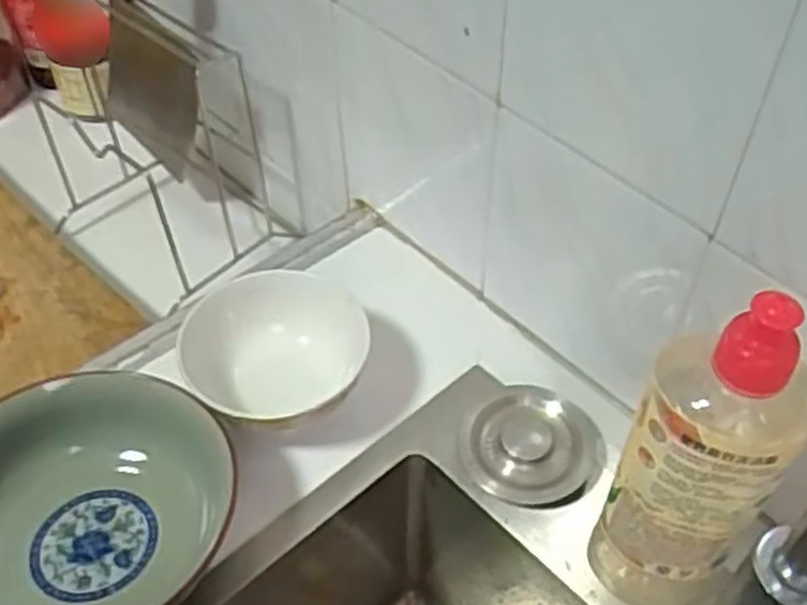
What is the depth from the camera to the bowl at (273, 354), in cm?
53.0
